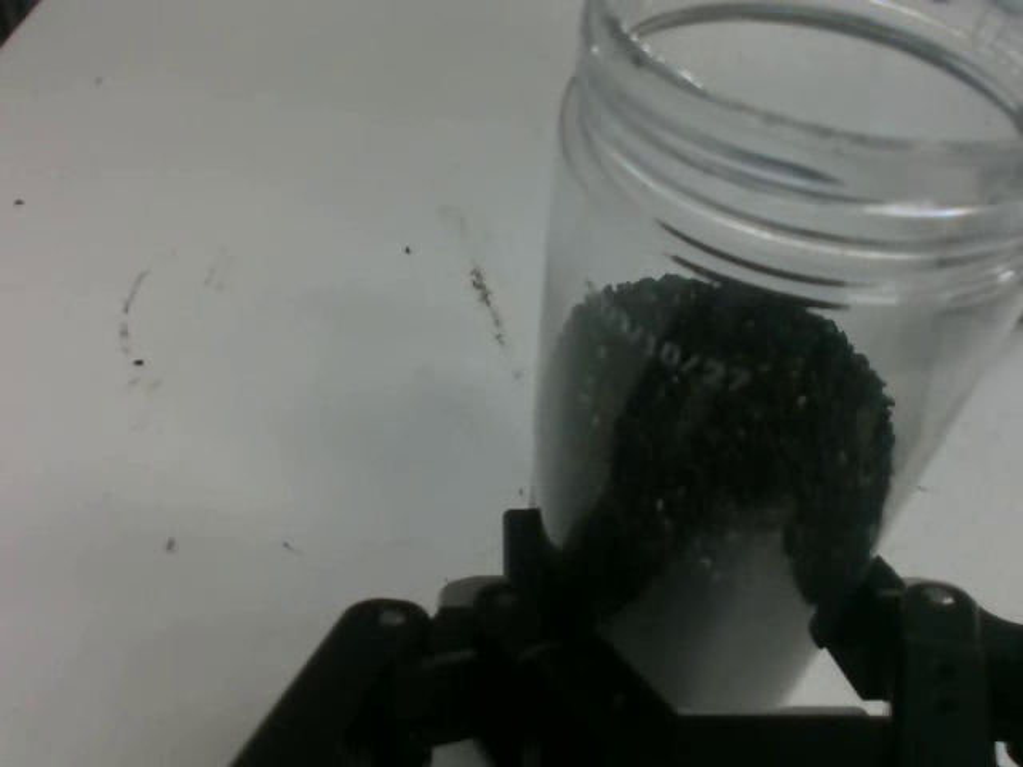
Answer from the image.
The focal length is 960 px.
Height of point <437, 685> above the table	105 mm.
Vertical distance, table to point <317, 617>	0 mm.
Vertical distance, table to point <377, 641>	111 mm.
